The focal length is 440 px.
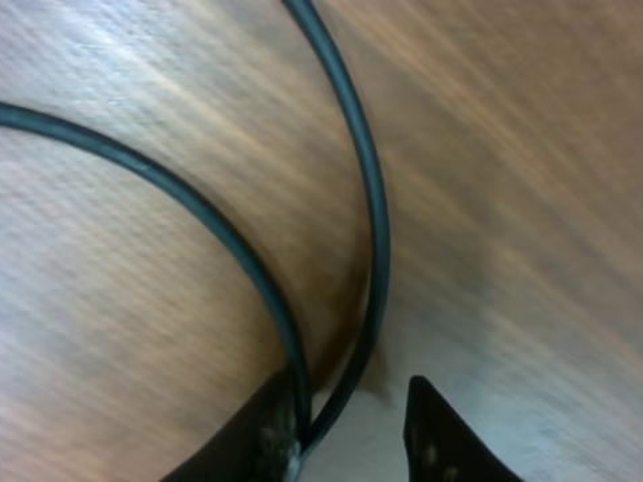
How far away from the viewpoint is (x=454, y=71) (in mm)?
97

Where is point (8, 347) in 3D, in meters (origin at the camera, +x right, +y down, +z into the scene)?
(-0.062, 0.021, 0.090)

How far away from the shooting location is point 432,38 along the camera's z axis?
94mm

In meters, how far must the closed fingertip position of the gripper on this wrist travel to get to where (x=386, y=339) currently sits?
0.017

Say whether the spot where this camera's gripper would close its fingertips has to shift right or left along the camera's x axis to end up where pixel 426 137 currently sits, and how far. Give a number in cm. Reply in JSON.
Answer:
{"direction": "right", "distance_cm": 1.7}

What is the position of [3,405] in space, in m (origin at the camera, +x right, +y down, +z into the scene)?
(-0.064, 0.033, 0.092)

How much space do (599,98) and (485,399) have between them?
84mm

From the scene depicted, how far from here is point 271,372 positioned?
0.330ft

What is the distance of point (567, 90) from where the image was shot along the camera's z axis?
10.2 centimetres

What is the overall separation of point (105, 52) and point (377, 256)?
2.65 inches

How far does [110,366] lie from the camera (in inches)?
3.71

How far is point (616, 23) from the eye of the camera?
10.2 centimetres

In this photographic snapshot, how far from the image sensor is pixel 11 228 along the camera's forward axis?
8.7 cm

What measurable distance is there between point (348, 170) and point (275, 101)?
2.1 centimetres

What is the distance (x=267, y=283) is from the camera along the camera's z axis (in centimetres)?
9.5

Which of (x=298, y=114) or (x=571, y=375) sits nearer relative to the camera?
(x=298, y=114)

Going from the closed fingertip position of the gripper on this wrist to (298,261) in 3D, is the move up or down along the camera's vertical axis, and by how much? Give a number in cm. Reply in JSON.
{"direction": "up", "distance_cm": 2.9}

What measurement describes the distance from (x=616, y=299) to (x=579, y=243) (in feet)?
0.073

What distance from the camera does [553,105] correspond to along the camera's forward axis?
102 millimetres

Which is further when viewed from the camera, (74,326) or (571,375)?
(571,375)

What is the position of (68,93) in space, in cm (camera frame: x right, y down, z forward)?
(-4.7, -2.8, 8.5)

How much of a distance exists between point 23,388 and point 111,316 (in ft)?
0.073

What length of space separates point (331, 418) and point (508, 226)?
64mm

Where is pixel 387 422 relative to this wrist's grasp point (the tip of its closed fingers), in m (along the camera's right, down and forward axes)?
(0.010, 0.012, 0.013)
